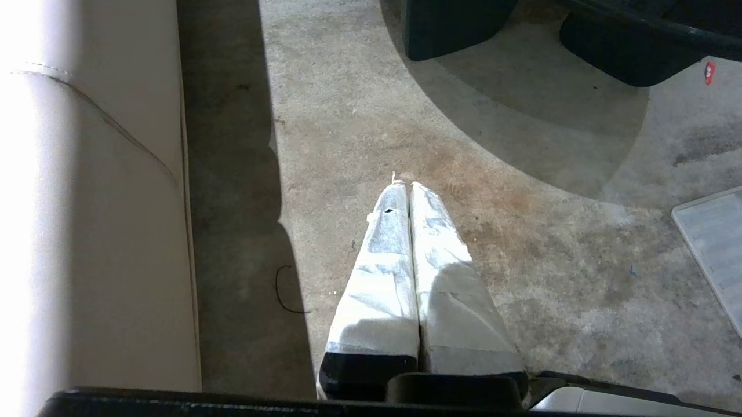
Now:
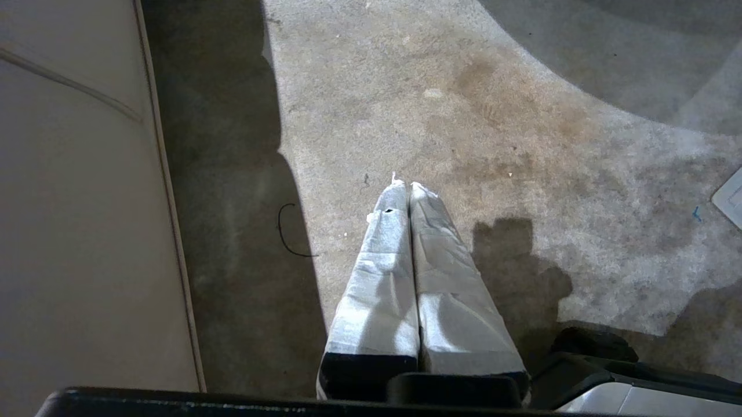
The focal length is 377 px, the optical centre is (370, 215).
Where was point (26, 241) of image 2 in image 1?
[116, 241]
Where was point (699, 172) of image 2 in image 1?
[628, 237]
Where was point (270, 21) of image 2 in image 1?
[277, 121]
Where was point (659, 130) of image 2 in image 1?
[590, 204]
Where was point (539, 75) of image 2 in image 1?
[490, 162]
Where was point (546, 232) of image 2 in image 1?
[510, 288]
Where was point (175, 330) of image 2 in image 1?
[187, 359]
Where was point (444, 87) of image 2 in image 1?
[416, 171]
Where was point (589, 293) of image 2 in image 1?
[555, 343]
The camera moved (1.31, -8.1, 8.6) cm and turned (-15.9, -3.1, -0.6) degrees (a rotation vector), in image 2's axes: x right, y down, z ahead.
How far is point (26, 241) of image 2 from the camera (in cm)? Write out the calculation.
Same point in image 1: (116, 241)
Lens distortion: small
Without the rotation = (116, 241) rotated by (15.9, 3.1, 0.6) degrees = (140, 134)
Parallax in x = 140 − 26 = 114 px
Pixels from centre = 140 − 370 = -230 px
Depth = (focal length × move right − pixels from centre × move ahead) ÷ parallax = (377 × 1.31 − (-230) × 8.6) ÷ 114 = (493.87 − (-1978)) ÷ 114 = 2471.87 ÷ 114 = 21.7 cm
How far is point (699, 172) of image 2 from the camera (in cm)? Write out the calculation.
Same point in image 1: (628, 237)
Lens distortion: small
Without the rotation = (628, 237) rotated by (15.9, 3.1, 0.6) degrees = (666, 133)
Parallax in y = 133 − 172 = -39 px
Pixels from centre = 133 − 215 = -82 px
Depth = (focal length × move down − pixels from centre × move ahead) ÷ parallax = (377 × (-8.1) − (-82) × 8.6) ÷ (-39) = (-3053.7 − (-705.2)) ÷ (-39) = -2348.5 ÷ (-39) = 60.2 cm
